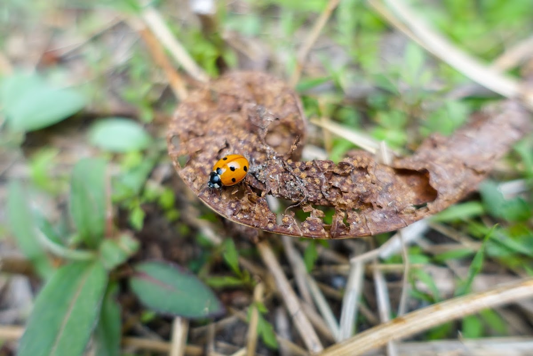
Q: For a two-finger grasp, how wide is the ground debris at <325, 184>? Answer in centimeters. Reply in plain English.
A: The true width of the ground debris at <325, 184> is 2.2 cm.
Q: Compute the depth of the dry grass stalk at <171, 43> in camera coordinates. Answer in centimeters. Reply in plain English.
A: Looking through the camera, the dry grass stalk at <171, 43> is about 9.6 cm away.
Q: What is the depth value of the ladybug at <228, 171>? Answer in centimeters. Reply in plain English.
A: Looking through the camera, the ladybug at <228, 171> is about 5.6 cm away.
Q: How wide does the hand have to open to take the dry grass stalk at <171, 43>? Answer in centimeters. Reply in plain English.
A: The dry grass stalk at <171, 43> has a width of 0.3 cm.
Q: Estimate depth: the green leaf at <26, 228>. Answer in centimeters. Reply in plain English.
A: Relative to the camera, the green leaf at <26, 228> sits at a depth of 7.6 cm.
